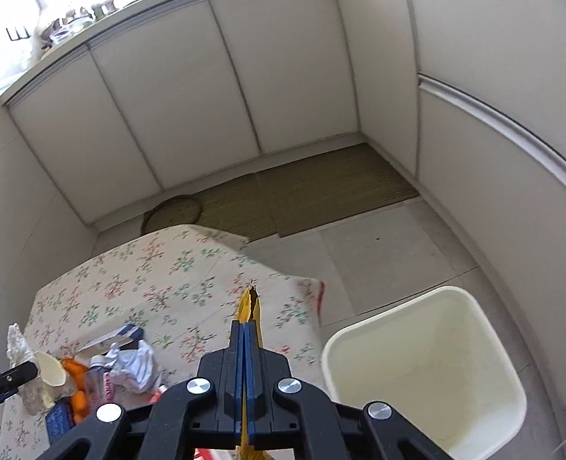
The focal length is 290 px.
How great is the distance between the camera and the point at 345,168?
3.376 feet

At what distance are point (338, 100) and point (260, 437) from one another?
1075 mm

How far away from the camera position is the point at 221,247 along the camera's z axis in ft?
1.555

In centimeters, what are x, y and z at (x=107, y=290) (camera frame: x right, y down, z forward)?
(-31.8, 10.6, 44.2)

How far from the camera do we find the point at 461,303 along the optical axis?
323mm

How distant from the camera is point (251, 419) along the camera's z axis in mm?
63

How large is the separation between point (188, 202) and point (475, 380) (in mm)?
1061

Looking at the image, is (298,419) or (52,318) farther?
(52,318)

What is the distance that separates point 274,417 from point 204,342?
1.044 feet

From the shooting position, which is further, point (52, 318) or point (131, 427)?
point (52, 318)

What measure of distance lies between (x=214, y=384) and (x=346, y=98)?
107.6cm

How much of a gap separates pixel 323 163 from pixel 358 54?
44.3 centimetres

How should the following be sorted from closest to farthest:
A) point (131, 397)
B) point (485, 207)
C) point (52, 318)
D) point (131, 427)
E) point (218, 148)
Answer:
point (131, 427)
point (131, 397)
point (52, 318)
point (485, 207)
point (218, 148)

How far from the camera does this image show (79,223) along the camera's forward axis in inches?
38.48

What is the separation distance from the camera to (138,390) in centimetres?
27.5

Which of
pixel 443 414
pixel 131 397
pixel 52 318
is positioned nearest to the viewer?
pixel 131 397

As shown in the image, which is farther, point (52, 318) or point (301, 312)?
point (52, 318)

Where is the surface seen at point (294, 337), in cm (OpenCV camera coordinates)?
(1.6, 13.0, 33.4)

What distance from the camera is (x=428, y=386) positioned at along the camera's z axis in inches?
16.13

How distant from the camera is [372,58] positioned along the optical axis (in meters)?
0.731

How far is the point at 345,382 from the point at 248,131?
2.814ft

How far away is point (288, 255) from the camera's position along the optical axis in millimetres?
790

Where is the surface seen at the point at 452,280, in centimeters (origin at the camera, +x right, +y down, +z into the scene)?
(43.4, 11.3, 62.3)
